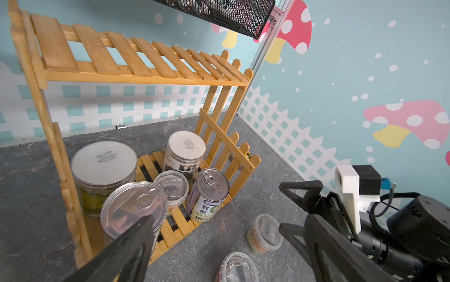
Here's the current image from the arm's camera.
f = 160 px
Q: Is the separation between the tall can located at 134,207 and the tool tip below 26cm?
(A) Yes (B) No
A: (A) Yes
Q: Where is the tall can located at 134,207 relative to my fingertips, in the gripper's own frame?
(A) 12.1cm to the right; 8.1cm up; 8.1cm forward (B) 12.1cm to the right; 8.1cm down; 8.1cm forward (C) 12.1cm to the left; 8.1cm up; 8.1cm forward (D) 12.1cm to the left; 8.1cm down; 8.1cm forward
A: (D) 12.1cm to the left; 8.1cm down; 8.1cm forward
